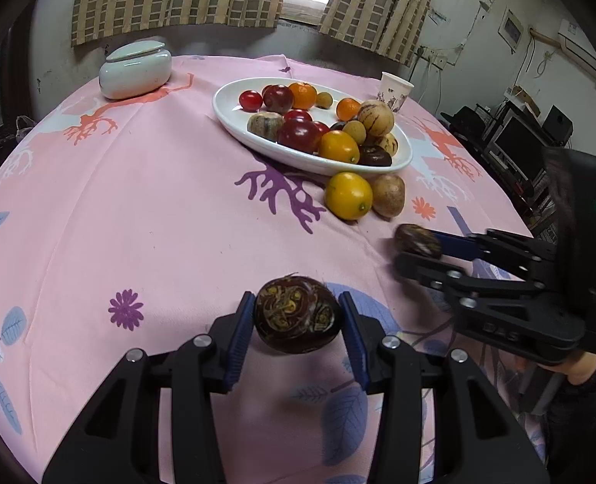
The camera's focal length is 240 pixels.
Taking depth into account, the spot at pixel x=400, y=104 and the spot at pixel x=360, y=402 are 508mm apart.
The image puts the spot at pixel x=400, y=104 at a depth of 398mm.
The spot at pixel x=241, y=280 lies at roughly 144mm from the camera.
